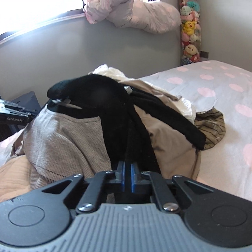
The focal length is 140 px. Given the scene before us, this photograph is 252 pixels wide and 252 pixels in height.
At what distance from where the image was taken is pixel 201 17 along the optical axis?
1.313 meters

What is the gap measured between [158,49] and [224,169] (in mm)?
1648

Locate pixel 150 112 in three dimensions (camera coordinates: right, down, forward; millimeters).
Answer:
(45, -25, 269)

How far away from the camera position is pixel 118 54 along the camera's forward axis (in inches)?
51.57

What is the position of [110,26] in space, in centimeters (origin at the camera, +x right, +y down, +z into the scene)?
(-14.5, -91.0, 110.0)

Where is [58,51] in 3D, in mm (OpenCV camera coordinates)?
(-553, -614, 996)

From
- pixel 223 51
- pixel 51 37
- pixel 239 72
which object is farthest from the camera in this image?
pixel 223 51

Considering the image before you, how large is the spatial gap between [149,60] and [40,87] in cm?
118.0

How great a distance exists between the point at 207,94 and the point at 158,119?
1.177ft

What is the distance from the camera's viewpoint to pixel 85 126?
8.68 inches

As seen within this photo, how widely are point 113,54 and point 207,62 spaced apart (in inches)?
33.40

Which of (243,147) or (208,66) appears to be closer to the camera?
(243,147)

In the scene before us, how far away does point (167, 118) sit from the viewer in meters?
0.270

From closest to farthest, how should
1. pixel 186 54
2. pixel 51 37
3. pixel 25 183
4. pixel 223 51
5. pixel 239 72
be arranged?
1. pixel 25 183
2. pixel 239 72
3. pixel 51 37
4. pixel 223 51
5. pixel 186 54

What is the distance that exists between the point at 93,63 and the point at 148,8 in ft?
2.694

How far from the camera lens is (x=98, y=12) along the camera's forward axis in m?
0.787

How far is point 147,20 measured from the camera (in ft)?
3.676

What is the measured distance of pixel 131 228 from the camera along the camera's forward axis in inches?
1.69

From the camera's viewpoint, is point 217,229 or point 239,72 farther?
point 239,72

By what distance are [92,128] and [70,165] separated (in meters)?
0.067

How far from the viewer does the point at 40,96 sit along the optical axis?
3.572ft

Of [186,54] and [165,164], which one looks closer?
[165,164]

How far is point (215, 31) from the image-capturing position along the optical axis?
4.208 ft
